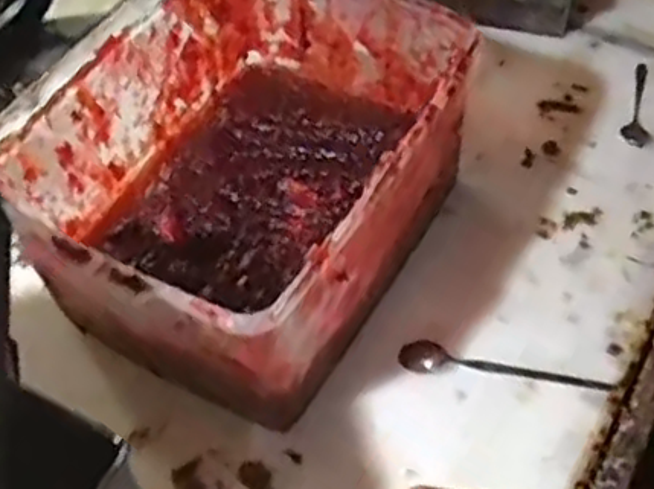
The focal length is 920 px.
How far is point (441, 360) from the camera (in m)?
0.758
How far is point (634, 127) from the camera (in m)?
0.948
